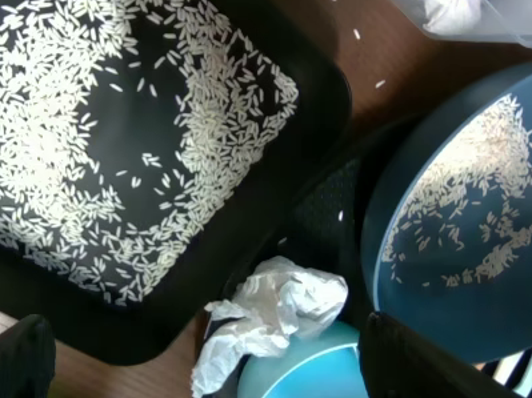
Q: Would you say the large blue dish at [488, 320] sits to the left of the gripper?
Options: No | Yes
A: No
Q: Is the white tissue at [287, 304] within a 30 centimetres straight-line reach from the fingertips of the gripper?
Options: No | Yes
A: Yes
Q: Quick check: if the gripper pushes 7 centimetres straight ahead, do the fingertips stop short of the large blue dish at [488, 320]?
Options: No | Yes
A: Yes
